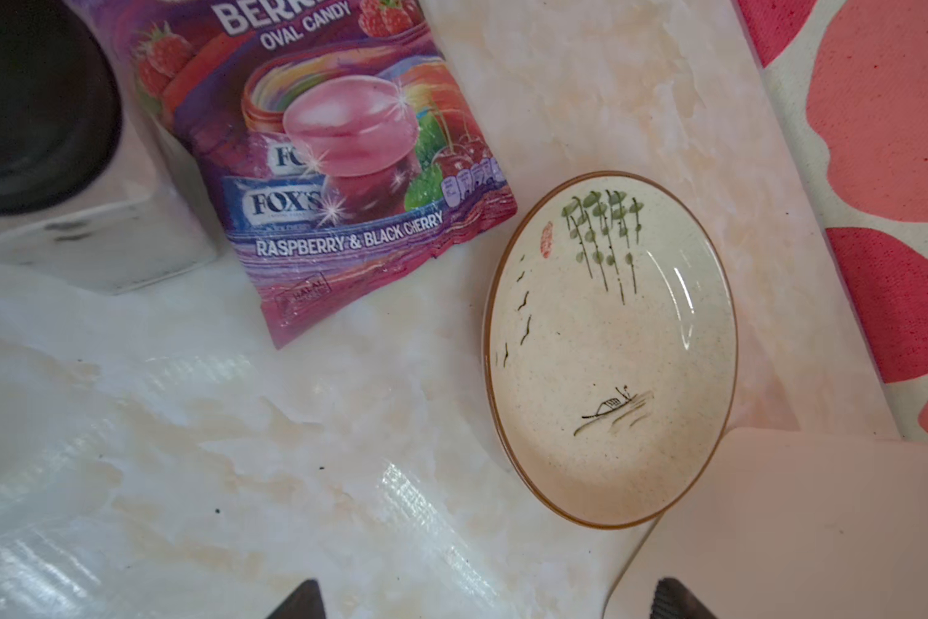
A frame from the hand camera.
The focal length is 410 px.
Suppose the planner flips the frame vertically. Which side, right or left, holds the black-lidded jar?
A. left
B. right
A
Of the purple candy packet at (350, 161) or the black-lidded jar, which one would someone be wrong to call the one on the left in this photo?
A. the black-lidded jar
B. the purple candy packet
B
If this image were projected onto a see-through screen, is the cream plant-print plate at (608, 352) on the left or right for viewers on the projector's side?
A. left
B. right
B
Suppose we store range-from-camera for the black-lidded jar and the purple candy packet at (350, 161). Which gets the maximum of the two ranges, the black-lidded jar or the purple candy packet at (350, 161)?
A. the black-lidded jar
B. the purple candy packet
B
